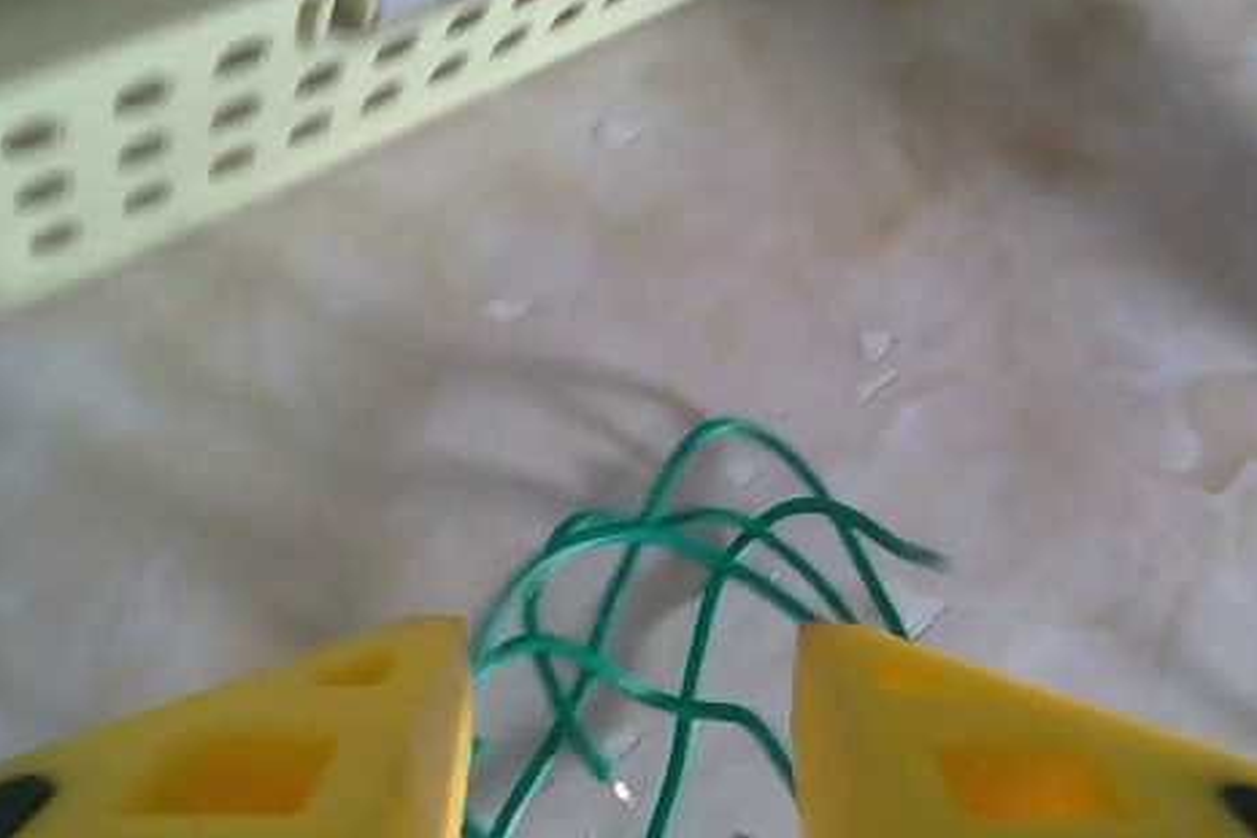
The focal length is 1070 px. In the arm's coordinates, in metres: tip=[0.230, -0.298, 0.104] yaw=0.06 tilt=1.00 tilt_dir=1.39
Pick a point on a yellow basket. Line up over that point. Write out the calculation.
Yellow basket: pixel (55, 122)
Going straight down, the gripper lands at: (427, 759)
Error right in the image ~ -0.066 m
Error up in the image ~ 0.069 m
Image right, in the arm's axes = (cos(yaw), sin(yaw)) = (cos(0.06), sin(0.06)) = (0.998, 0.060)
Image up, in the arm's axes = (-sin(yaw), cos(yaw)) = (-0.060, 0.998)
Move = error right * image right + error up * image up = -0.066 * (0.998, 0.060) + 0.069 * (-0.060, 0.998) = (-0.070, 0.065) m
New position = tip + move = (0.230, -0.298) + (-0.070, 0.065) = (0.160, -0.233) m
Distance to move = sqrt((-0.070)**2 + 0.065**2) = 0.096 m
Lined up before the move (within 0.02 m)? 0.096 >= 0.02, so no
